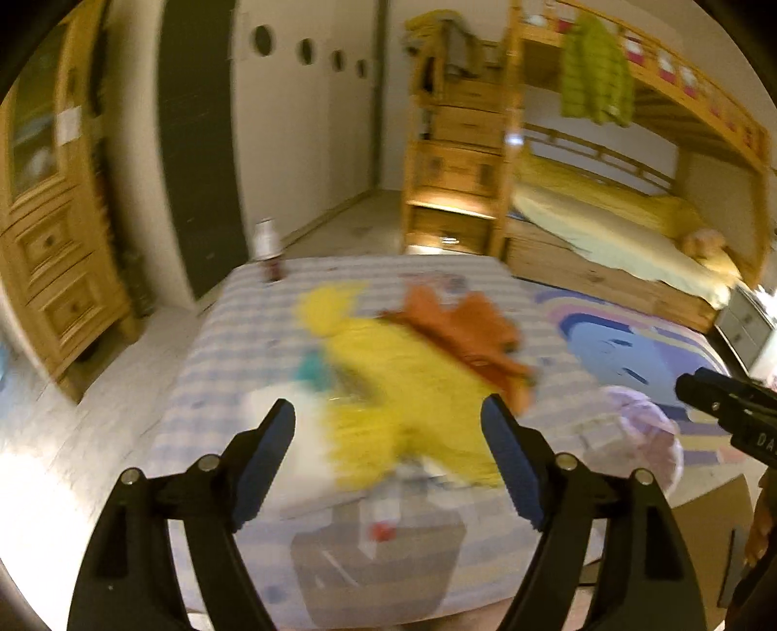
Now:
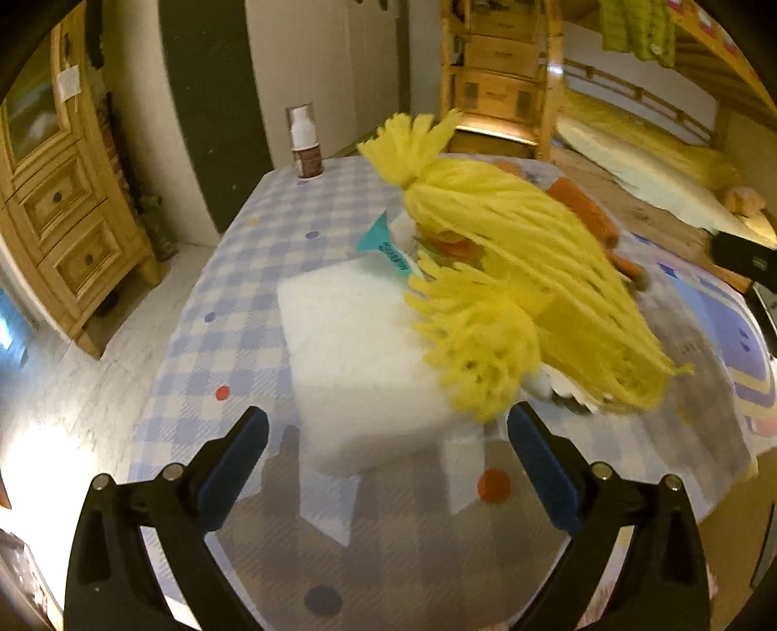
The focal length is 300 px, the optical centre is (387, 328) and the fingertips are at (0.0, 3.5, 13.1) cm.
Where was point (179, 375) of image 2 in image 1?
[176, 447]
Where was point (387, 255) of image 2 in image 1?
[316, 381]
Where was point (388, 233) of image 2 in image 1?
[319, 362]
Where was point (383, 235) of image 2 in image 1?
[316, 363]
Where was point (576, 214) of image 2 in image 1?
[468, 339]
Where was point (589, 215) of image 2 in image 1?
[491, 326]
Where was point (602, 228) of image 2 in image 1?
[503, 335]
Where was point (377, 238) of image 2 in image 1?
[313, 363]
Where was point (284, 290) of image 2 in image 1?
[251, 397]
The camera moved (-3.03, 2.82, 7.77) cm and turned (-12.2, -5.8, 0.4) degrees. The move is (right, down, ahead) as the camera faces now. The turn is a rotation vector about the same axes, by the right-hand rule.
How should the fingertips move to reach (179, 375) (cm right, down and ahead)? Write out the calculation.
Same point in image 1: (176, 447)
Lens distortion: too large to triangulate
Depth ≈ 15.0 cm
Right of the camera ≈ -12.7 cm
Down from the camera ≈ 2.9 cm
From the fingertips = (right, down, depth) - fingertips = (-12.7, 2.9, 15.0) - (0.0, 3.5, 13.1) = (-12.7, -0.6, 1.9) cm
Between the fingers? no
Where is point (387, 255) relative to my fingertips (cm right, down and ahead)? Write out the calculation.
Same point in image 1: (316, 381)
Lens distortion: small
Corrected for the turn = (316, 381) rotated by (12.2, 5.8, -0.4) degrees = (348, 317)
Disparity in y = 317 - 255 = 62 px
Pixels from centre = 317 - 328 = -11 px
Depth = (focal length × move down - pixels from centre × move ahead) / disparity = (300 × 2.82 - (-11) × 7.77) / 62 = (846 - (-85.47)) / 62 = 931.47 / 62 = 15.0 cm
Right of the camera = (x - centre x) × depth / focal length = (387 - 387) × 15.0 / 300 = 0.0 cm
Down from the camera = (y - centre y) × depth / focal length = (255 - 328) × 15.0 / 300 = -3.6 cm
From the fingertips = (right, down, depth) - fingertips = (0.0, -3.6, 15.0) - (0.0, 3.5, 13.1) = (0.0, -7.1, 1.9) cm
Between the fingers? no
